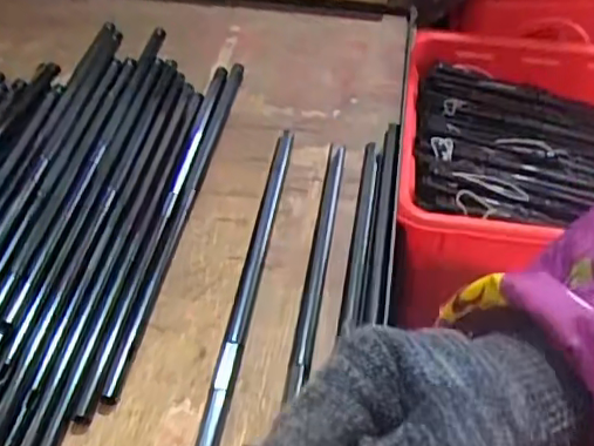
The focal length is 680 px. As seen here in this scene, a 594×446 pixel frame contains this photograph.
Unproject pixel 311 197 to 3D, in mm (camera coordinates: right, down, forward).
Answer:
(10, -17, 464)

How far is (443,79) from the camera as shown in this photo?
117.4cm

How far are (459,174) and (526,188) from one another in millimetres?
103

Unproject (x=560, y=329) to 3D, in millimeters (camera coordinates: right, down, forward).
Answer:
(91, 37, 234)

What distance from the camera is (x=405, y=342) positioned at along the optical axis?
0.23m

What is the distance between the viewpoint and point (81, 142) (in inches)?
18.42

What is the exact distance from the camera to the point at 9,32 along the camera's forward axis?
637 mm

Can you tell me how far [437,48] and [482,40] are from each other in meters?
0.08

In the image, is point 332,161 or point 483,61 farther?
point 483,61

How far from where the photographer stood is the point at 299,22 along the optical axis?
0.64 meters

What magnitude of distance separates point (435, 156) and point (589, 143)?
0.28 m

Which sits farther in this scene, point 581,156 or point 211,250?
point 581,156

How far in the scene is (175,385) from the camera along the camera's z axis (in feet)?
1.18

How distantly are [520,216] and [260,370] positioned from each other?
0.67m

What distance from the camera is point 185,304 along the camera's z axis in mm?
398

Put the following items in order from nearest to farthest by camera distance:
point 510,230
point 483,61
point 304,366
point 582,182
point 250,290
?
point 304,366 → point 250,290 → point 510,230 → point 582,182 → point 483,61

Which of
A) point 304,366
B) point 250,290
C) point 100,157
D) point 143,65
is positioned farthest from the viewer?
point 143,65

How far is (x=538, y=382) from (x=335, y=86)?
38.3cm

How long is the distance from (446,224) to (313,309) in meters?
0.45

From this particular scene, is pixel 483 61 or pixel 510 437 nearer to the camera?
pixel 510 437

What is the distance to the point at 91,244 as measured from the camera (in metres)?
0.41

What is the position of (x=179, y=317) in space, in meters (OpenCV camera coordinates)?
(-0.066, 0.053, 0.390)

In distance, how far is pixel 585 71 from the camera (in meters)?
1.16
